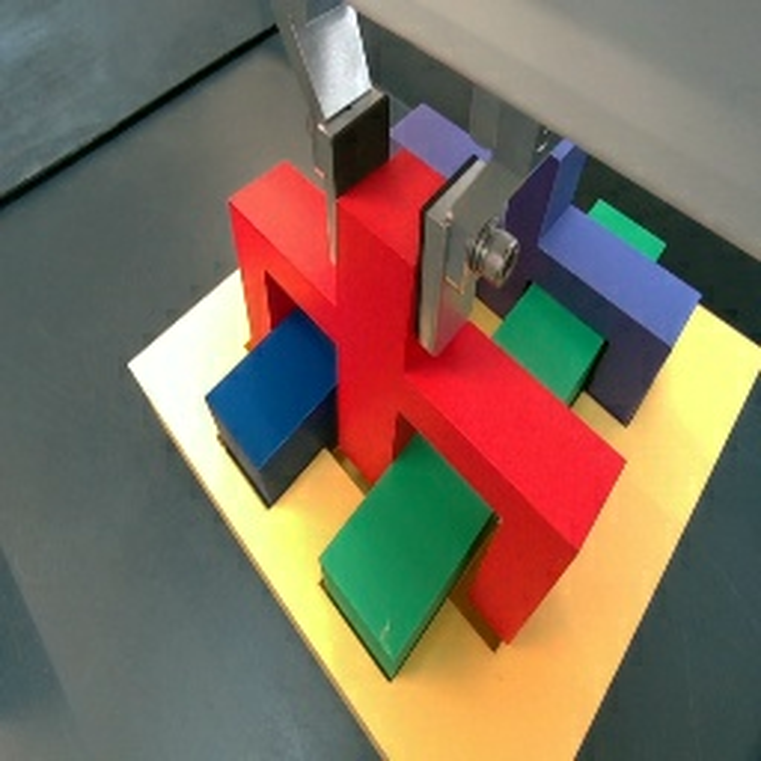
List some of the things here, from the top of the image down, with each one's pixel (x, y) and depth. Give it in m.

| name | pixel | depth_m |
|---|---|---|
| purple block | [423, 132] | 0.242 |
| green block | [601, 212] | 0.238 |
| purple block | [640, 310] | 0.189 |
| green block | [539, 331] | 0.205 |
| blue block | [274, 411] | 0.190 |
| green block | [420, 527] | 0.168 |
| yellow board | [536, 697] | 0.168 |

